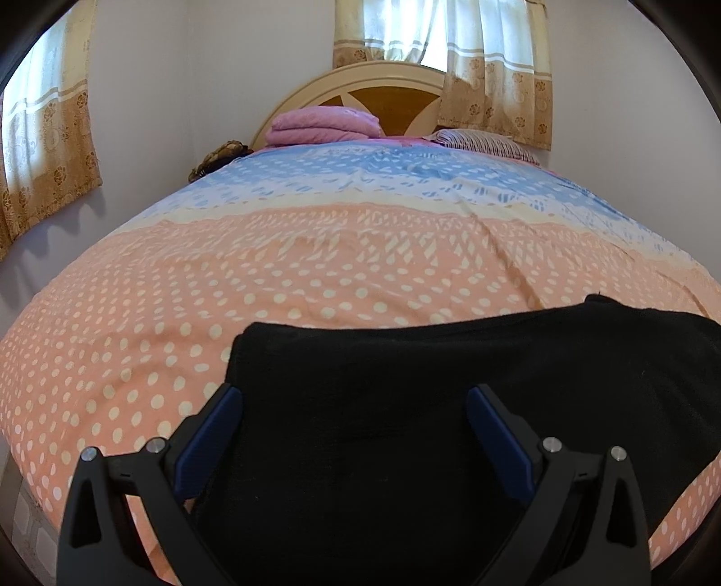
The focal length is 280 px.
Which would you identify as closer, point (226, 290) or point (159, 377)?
point (159, 377)

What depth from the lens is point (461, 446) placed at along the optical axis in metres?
0.095

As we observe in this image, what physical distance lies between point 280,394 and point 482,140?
1627mm

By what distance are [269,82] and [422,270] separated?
191.7cm

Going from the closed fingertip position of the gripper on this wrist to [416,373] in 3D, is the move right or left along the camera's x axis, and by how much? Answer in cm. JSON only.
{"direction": "right", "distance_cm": 2.9}

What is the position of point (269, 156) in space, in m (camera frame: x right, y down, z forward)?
(-0.313, -0.579, 0.907)

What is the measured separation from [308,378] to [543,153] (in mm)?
2227

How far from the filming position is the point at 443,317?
0.184 meters

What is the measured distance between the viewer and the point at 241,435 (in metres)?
0.100

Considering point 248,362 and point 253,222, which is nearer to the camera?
point 248,362

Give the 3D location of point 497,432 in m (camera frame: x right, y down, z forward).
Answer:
(0.049, 0.042, 0.077)

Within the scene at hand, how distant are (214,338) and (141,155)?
174.4 cm

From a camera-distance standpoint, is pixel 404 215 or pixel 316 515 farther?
pixel 404 215

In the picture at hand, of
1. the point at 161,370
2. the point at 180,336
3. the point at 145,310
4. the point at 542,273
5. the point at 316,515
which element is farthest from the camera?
the point at 542,273

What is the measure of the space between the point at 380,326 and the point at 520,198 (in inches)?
18.42

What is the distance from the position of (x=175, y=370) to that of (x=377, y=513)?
0.141m

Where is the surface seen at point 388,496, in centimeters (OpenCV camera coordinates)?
(1.3, 6.9, 8.3)

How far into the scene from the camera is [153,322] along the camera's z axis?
0.178 metres

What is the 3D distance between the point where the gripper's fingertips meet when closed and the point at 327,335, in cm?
2.5

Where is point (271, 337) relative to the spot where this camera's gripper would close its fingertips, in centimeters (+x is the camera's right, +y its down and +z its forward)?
(-4.0, -2.0, 0.4)

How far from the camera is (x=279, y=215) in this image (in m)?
0.355

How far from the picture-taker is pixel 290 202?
15.40 inches

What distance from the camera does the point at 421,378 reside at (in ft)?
0.383

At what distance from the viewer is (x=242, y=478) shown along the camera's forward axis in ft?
0.286

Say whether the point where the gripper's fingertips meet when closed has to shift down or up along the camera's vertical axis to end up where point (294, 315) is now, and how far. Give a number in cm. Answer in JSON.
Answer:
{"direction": "up", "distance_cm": 2.9}

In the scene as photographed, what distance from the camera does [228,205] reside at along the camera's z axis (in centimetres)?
41.6

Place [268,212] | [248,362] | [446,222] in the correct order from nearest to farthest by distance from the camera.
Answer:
[248,362], [446,222], [268,212]
